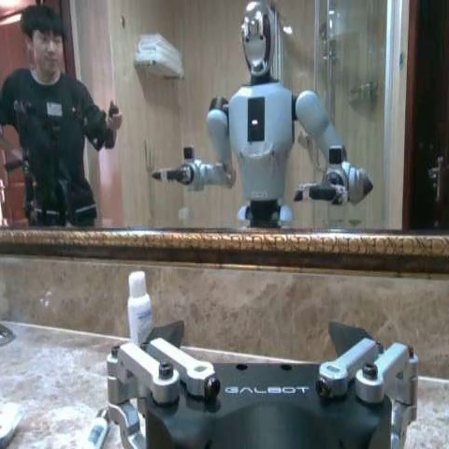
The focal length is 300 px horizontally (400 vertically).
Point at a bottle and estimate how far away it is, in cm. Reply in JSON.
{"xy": [140, 308], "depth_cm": 50.0}
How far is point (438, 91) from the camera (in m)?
1.313
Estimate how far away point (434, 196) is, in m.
1.348
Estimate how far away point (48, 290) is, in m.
0.687
